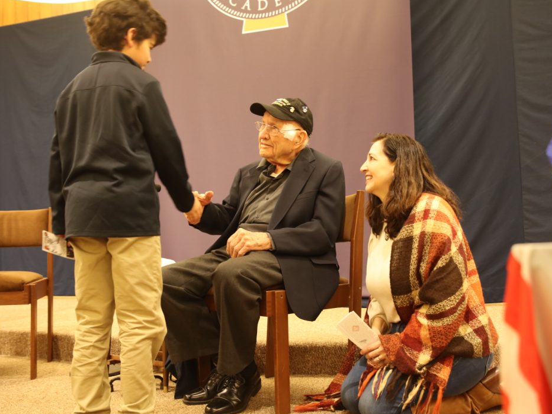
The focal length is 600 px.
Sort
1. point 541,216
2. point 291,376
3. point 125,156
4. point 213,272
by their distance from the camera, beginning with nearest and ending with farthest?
point 125,156
point 213,272
point 291,376
point 541,216

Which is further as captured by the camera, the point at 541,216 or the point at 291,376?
the point at 541,216

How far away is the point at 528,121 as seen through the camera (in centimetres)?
375

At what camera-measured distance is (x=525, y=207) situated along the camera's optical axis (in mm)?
3739

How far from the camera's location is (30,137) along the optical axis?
5.59m

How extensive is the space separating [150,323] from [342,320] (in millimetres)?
599

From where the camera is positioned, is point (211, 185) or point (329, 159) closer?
point (329, 159)

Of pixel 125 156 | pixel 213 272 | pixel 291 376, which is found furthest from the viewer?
pixel 291 376

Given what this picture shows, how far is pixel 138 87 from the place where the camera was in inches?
73.5

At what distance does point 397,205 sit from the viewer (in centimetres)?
201

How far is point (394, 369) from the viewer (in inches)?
74.1

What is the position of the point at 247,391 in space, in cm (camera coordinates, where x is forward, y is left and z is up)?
(227, 11, -70)

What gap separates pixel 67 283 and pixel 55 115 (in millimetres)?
3708

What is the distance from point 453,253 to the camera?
188 centimetres

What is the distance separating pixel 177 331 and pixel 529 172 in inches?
99.7

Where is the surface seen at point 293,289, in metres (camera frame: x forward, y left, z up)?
(2.21, -0.07, -0.31)

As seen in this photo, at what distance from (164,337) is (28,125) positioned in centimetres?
408

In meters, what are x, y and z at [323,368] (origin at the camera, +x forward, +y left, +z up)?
(2.81, -0.22, -0.76)

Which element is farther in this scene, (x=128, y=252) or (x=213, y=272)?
(x=213, y=272)

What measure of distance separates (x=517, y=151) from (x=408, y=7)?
115 centimetres

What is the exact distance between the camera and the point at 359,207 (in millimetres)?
2431

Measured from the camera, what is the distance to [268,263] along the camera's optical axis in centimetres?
224

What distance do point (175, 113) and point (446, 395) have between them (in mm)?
2932
